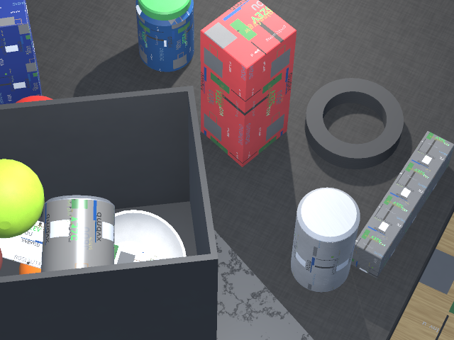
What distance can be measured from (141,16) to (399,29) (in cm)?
34.0

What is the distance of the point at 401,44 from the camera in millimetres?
1593

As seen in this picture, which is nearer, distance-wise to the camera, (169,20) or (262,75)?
(262,75)

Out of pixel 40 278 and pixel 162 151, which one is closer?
pixel 40 278

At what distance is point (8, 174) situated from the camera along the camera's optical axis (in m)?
1.217

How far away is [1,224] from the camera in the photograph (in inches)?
48.01

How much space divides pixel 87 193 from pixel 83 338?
0.198 metres

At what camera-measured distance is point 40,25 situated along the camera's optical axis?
1.602 metres

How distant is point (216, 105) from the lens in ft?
4.728

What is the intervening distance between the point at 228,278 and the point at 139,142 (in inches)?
7.44

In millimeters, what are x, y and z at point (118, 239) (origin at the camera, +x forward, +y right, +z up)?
(1381, -118, -75)

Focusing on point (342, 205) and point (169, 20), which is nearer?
point (342, 205)

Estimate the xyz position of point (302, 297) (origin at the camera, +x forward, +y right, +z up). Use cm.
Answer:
(140.3, 8.4, -14.1)

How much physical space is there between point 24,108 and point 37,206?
0.105m

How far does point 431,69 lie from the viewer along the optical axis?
5.161 ft

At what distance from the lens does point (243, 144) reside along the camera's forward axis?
1452mm

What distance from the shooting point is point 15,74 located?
1.456 meters
